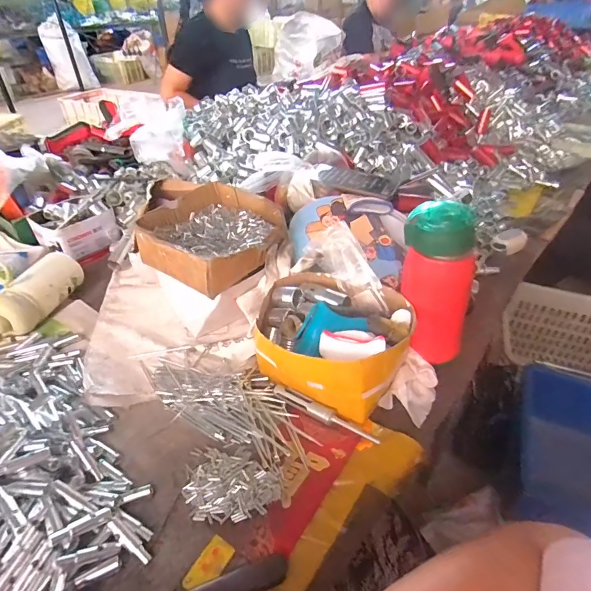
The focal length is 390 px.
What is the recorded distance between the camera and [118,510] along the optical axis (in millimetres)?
370

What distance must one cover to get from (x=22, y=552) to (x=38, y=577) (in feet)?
0.087

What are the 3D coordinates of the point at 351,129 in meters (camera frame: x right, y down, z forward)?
(0.121, -0.358, 0.839)

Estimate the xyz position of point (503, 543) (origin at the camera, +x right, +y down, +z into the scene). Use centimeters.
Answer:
(16.1, 19.2, 30.0)

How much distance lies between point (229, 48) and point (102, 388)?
1.709 m

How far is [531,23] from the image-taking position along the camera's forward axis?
2.100 meters

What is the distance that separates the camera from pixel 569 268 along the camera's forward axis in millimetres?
1183

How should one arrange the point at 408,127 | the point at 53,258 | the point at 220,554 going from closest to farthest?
1. the point at 220,554
2. the point at 53,258
3. the point at 408,127

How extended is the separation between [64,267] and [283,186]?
38.4 centimetres

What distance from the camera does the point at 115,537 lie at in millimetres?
351

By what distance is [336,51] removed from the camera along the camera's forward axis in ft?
7.392

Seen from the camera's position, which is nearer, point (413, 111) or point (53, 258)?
point (53, 258)

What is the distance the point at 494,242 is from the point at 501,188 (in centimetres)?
30.2

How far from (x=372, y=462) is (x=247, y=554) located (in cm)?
15.0

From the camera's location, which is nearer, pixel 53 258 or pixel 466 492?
pixel 53 258

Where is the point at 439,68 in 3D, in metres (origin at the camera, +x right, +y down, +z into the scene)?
(0.410, -0.647, 1.108)

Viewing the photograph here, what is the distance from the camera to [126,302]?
2.086ft

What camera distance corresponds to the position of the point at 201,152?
0.845m

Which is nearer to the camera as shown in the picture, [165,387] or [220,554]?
[220,554]

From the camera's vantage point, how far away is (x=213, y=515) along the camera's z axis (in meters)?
0.371

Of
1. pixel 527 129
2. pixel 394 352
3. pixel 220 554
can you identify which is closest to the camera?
pixel 220 554

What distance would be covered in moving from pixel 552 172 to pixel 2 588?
4.229ft

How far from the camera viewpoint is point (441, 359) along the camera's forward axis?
0.516 meters
